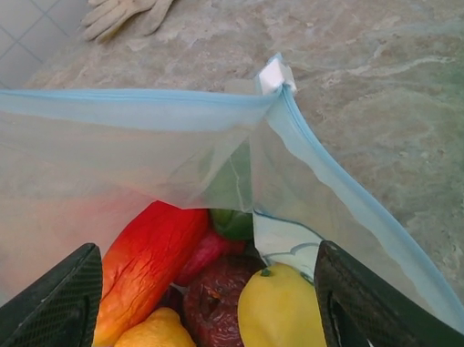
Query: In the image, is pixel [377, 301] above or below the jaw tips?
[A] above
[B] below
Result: [B]
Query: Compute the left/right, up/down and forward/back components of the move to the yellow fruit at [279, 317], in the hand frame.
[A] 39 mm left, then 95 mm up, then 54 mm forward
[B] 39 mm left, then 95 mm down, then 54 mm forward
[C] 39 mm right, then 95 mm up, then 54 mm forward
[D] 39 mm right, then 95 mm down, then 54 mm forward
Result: [D]
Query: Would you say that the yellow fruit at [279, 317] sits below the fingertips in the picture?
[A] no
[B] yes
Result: [B]
